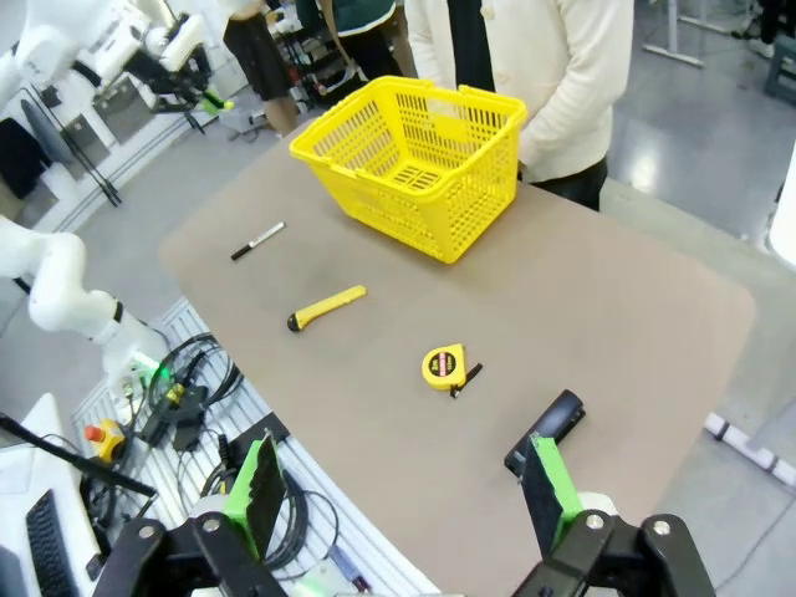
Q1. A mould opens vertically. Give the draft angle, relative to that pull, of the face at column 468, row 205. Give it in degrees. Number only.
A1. 8

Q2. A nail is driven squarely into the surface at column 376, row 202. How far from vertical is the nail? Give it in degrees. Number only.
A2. 82

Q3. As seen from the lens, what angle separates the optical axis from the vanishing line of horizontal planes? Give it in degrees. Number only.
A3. 50

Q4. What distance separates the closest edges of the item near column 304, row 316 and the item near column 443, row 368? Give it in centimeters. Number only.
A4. 18.2

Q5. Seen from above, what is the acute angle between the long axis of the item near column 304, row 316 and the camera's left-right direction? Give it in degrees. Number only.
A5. 26

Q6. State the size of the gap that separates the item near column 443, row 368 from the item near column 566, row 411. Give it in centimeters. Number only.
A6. 11.8

